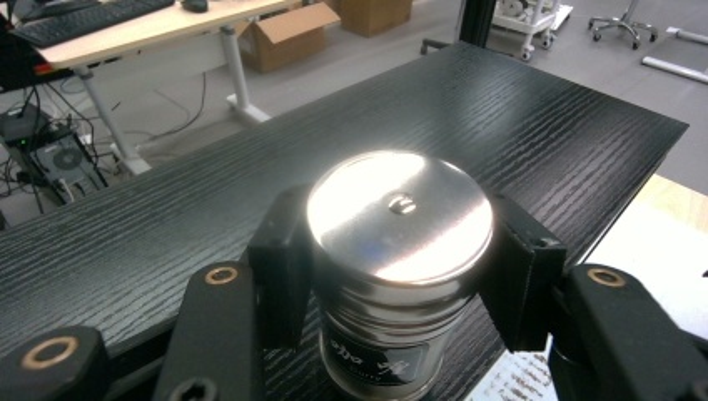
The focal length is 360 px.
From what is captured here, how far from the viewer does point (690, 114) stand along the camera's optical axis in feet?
6.365

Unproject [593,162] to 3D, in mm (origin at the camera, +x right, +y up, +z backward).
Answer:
(148, 24, -223)

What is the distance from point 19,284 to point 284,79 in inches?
85.36

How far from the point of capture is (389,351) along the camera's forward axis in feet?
0.237

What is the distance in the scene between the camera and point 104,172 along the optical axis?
1506 mm

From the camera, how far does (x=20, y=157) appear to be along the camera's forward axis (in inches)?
44.72

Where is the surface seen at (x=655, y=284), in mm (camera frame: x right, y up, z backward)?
(345, -96, -412)

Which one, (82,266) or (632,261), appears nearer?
(82,266)

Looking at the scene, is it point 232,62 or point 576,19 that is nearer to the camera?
point 232,62

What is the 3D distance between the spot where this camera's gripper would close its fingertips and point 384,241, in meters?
0.051

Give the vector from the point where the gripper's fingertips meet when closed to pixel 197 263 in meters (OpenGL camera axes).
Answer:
(-0.082, -0.021, -0.053)

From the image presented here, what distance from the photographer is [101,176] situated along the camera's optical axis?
132.9 cm

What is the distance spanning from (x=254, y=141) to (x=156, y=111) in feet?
6.540

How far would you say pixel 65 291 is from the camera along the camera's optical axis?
0.155 metres

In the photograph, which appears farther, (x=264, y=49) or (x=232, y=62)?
(x=264, y=49)

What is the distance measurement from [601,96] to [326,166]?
0.232 metres

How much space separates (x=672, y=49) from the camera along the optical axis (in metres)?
2.533

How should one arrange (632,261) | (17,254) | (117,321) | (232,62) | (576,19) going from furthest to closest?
1. (576,19)
2. (232,62)
3. (632,261)
4. (17,254)
5. (117,321)

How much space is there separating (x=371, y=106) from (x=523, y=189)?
121 mm

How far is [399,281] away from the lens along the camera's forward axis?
5.8cm

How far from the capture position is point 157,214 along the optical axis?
7.36 inches

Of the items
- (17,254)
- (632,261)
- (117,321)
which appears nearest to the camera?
(117,321)

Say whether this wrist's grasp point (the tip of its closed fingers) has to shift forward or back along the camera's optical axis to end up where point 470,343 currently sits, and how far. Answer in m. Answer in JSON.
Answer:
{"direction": "forward", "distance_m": 0.027}

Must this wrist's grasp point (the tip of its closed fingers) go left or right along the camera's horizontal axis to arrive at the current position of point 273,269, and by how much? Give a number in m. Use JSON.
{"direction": "left", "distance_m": 0.026}

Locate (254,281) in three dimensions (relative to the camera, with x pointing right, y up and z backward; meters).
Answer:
(-0.020, -0.016, -0.071)

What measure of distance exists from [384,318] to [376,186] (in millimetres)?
25

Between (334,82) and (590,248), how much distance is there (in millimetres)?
2121
